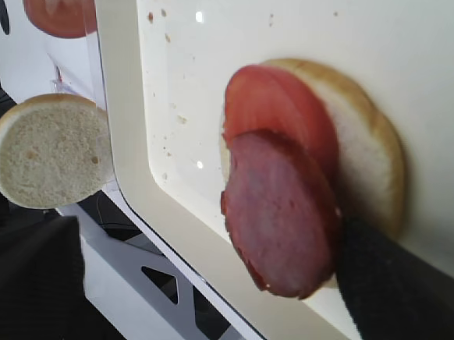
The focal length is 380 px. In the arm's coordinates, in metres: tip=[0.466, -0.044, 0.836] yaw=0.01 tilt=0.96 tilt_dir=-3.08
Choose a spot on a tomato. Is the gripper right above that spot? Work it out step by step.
Tomato: at (271, 109)
Spot straight below the gripper: (267, 219)
Gap right in the picture ≈ -0.015 m
Gap up in the picture ≈ 0.034 m
Picture right, in the arm's axes = (cos(yaw), sin(yaw)) = (cos(0.01), sin(0.01)) = (1.000, 0.010)
Picture up, in the arm's axes = (-sin(yaw), cos(yaw)) = (-0.010, 1.000)
Move = gap right · picture right + gap up · picture up = -0.015 · (1.000, 0.010) + 0.034 · (-0.010, 1.000) = (-0.015, 0.034) m
Target = tip + move = (0.466, -0.044) + (-0.015, 0.034) = (0.451, -0.010) m
Distance to move = √((-0.015)² + 0.034²) = 0.037 m
Lined up (within 0.02 m)? 0.037 ≥ 0.02, so no
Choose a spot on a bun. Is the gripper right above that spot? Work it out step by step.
Bun: at (369, 154)
Spot straight below the gripper: (267, 219)
Gap right in the picture ≈ 0.018 m
Gap up in the picture ≈ 0.026 m
Picture right, in the arm's axes = (cos(yaw), sin(yaw)) = (cos(0.01), sin(0.01)) = (1.000, 0.010)
Picture up, in the arm's axes = (-sin(yaw), cos(yaw)) = (-0.010, 1.000)
Move = gap right · picture right + gap up · picture up = 0.018 · (1.000, 0.010) + 0.026 · (-0.010, 1.000) = (0.018, 0.026) m
Target = tip + move = (0.466, -0.044) + (0.018, 0.026) = (0.484, -0.018) m
Distance to move = √(0.018² + 0.026²) = 0.032 m
Lined up (within 0.02 m)? 0.032 ≥ 0.02, so no
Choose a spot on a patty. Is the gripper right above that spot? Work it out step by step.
Patty: at (282, 214)
Spot straight below the gripper: (267, 219)
Gap right in the picture ≈ 0.007 m
Gap up in the picture ≈ 0.006 m
Picture right, in the arm's axes = (cos(yaw), sin(yaw)) = (cos(0.01), sin(0.01)) = (1.000, 0.010)
Picture up, in the arm's axes = (-sin(yaw), cos(yaw)) = (-0.010, 1.000)
Move = gap right · picture right + gap up · picture up = 0.007 · (1.000, 0.010) + 0.006 · (-0.010, 1.000) = (0.007, 0.006) m
Target = tip + move = (0.466, -0.044) + (0.007, 0.006) = (0.473, -0.038) m
Distance to move = √(0.007² + 0.006²) = 0.009 m
Lined up (within 0.02 m)? 0.009 < 0.02, so yes
